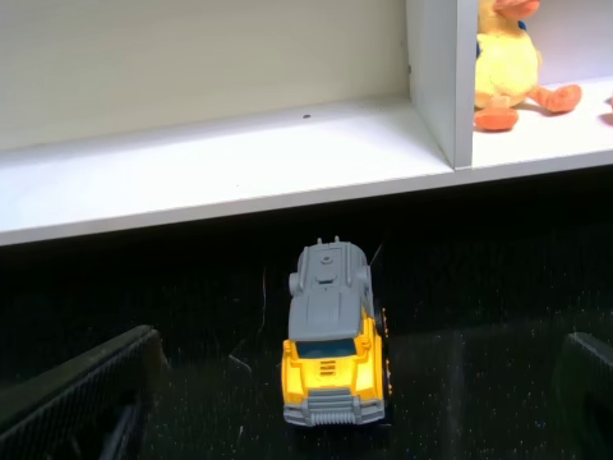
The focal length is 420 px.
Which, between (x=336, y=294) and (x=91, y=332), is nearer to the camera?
(x=336, y=294)

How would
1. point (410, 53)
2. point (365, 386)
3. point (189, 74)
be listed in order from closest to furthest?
point (365, 386) < point (410, 53) < point (189, 74)

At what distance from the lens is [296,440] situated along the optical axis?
0.798 ft

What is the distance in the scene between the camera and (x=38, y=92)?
18.20 inches

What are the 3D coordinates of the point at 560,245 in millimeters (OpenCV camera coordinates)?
(223, 14, 347)

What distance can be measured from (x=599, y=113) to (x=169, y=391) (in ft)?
1.334

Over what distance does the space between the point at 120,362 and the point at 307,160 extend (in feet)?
0.900

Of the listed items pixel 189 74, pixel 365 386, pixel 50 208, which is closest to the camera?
pixel 365 386

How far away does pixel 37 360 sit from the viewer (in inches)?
13.34

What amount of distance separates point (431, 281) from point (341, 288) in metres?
0.124

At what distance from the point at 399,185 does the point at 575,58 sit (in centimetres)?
28.4

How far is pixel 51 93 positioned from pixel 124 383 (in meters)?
0.478

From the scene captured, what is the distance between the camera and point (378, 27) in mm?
415

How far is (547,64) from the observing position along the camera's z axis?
0.417 m

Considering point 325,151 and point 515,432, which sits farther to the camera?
point 325,151

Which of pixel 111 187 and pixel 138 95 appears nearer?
pixel 111 187

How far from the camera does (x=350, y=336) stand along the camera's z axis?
0.708 feet

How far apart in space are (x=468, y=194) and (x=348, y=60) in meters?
0.194

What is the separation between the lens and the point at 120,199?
0.335m

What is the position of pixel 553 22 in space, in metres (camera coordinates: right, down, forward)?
(0.248, -0.208, 0.396)

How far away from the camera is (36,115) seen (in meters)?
0.478

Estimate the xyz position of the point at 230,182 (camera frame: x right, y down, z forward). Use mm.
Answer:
(-59, -38, 331)

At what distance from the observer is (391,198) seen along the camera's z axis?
46.0 cm
